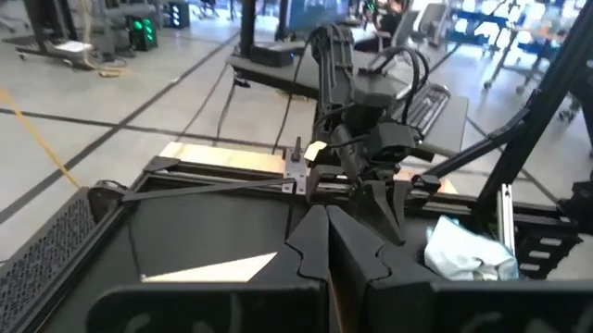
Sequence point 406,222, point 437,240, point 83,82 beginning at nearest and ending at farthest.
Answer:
1. point 437,240
2. point 406,222
3. point 83,82

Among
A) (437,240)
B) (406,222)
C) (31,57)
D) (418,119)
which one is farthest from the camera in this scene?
(31,57)

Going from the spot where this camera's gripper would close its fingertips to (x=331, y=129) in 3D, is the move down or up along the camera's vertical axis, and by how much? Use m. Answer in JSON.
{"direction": "up", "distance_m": 0.084}

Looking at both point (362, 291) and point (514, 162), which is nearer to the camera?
point (362, 291)

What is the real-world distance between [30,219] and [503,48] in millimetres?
5560

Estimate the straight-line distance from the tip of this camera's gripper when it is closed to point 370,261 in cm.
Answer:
4.4

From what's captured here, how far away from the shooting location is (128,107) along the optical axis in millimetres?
2807

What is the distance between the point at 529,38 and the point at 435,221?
4.86m

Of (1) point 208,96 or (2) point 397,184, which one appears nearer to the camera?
(2) point 397,184

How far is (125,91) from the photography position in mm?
3099

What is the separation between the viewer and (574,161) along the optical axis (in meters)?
3.02

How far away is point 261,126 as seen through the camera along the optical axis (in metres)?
2.81

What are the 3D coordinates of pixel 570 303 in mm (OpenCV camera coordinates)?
(32, 16, 35)

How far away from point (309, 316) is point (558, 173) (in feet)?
11.96

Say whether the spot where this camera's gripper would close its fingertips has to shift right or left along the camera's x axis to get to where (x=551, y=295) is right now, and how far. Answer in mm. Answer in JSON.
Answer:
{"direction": "right", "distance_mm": 20}

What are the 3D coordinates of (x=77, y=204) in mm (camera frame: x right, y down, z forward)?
(-560, 90, 750)

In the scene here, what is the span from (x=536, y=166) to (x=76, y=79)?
4.78 meters

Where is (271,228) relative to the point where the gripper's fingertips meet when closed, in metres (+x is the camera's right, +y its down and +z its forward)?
(-0.063, 0.092, 0.456)

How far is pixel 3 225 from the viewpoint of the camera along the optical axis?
5.135 feet

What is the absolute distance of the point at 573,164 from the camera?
294.9 centimetres

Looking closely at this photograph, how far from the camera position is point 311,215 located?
0.10 meters

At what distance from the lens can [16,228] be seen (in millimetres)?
1555

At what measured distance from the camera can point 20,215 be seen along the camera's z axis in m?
1.63

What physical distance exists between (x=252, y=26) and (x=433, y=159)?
71.4cm

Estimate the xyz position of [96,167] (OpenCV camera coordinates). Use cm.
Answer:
(-138.7, -1.0, 204.1)

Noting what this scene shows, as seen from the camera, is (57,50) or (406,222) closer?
(406,222)

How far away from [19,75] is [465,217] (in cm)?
423.6
